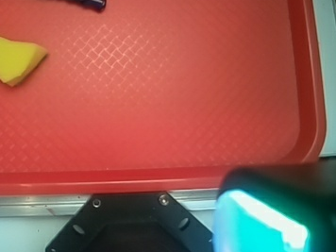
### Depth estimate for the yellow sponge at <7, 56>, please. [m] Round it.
Estimated at 0.25 m.

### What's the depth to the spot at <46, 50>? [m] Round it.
It's roughly 0.27 m from the lens.

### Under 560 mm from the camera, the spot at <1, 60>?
Yes.

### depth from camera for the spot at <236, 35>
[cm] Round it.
Looks like 32 cm.

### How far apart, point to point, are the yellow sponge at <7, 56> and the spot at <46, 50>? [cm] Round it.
The distance is about 4 cm.

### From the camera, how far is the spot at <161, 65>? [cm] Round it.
The camera is 30 cm from the spot at <161, 65>.

